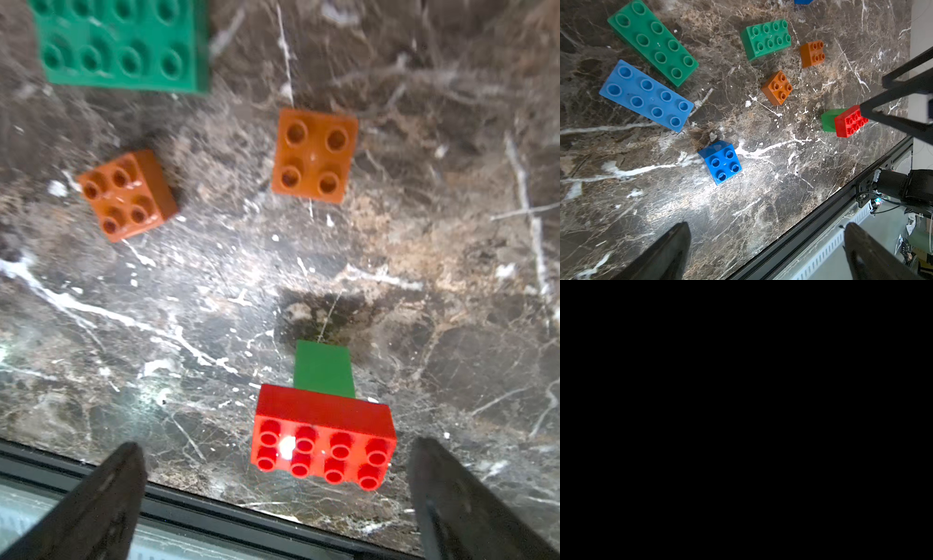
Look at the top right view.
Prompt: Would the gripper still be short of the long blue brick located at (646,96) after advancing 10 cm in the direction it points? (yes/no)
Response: no

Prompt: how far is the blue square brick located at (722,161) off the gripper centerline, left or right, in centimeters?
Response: left by 4.5 cm

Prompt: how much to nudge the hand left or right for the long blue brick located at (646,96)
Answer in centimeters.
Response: left by 10.6 cm

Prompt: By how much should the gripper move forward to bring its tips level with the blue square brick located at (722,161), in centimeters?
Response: 7.6 cm

